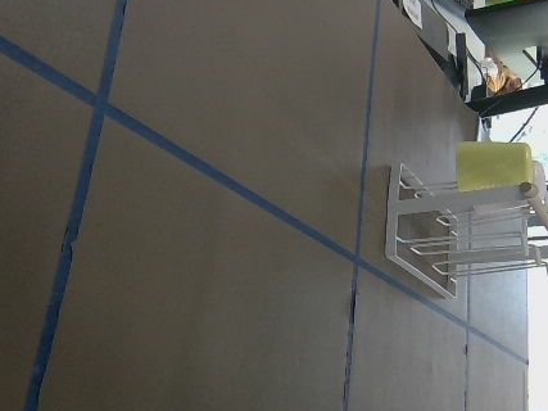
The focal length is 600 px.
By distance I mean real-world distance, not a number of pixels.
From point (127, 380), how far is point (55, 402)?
0.060 meters

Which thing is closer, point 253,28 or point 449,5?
point 253,28

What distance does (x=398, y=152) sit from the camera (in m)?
0.853

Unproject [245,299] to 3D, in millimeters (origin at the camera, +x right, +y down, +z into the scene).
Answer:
(-25, 85, 533)

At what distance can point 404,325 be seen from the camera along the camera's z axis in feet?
2.669

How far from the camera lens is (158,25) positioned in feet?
1.567

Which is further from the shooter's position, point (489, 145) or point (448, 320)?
point (448, 320)

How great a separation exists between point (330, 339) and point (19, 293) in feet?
1.243

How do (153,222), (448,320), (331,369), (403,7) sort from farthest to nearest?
1. (403,7)
2. (448,320)
3. (331,369)
4. (153,222)

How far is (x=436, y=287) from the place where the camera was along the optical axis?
0.905m

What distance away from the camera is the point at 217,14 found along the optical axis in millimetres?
543

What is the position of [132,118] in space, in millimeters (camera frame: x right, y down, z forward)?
(-106, -65, 444)

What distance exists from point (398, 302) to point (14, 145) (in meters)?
0.573

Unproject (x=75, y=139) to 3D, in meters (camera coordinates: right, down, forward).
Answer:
(-0.134, -0.045, 0.398)

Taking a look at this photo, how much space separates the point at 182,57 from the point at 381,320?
0.427 meters

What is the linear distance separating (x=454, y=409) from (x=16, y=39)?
832mm

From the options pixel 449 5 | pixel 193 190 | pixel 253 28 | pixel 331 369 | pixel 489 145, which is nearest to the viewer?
pixel 193 190

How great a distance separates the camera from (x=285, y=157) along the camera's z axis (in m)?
0.613

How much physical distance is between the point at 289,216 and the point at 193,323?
17.7 cm

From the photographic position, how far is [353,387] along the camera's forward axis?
679 mm

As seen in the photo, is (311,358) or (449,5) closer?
(311,358)

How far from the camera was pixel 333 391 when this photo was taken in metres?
0.641

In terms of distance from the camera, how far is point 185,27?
0.505 m
